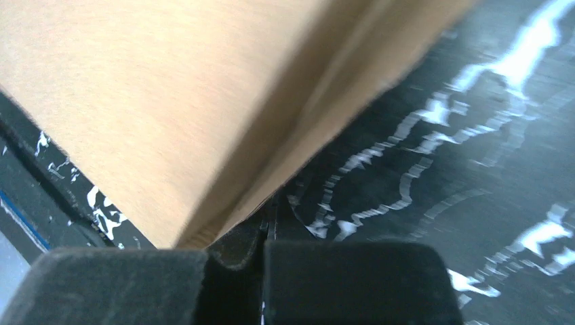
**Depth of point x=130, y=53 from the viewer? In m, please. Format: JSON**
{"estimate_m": 0.094}

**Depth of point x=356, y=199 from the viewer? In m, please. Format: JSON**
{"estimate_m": 0.145}

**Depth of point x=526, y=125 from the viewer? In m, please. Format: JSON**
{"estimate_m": 0.108}

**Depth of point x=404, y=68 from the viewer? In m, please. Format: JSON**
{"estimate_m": 0.118}

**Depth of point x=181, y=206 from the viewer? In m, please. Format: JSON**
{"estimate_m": 0.107}

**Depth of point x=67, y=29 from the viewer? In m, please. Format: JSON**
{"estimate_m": 0.102}

